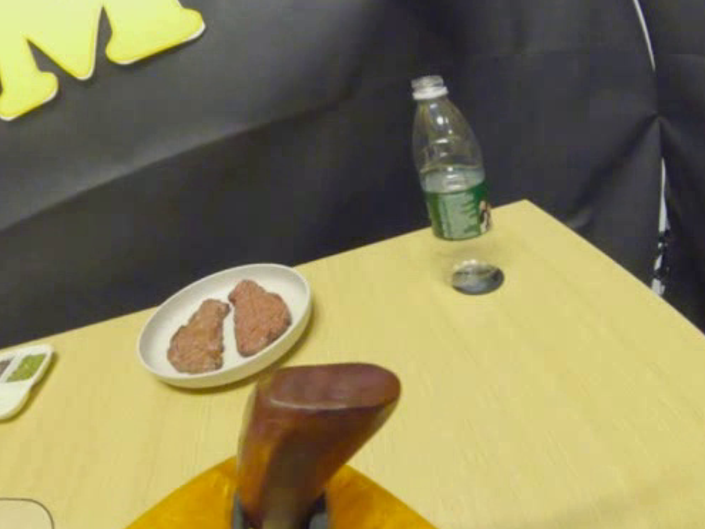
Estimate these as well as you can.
- Is the distance from the camera to the point at <178, 456> greater than the distance to the point at <369, 160>?
= no
- Which object has the greater depth, the point at <566, 494> or the point at <84, 150>?
= point at <84, 150>
- So how far away from us is the point at <215, 120> in this picture? [cm] Number only.
= 58.4
- How far does the point at <351, 281> lie from the point of view of this shot? [cm] Number only.
= 49.8
- what is distance between the point at <566, 494> and the point at <84, 150>
[cm] Number only.
= 70.6
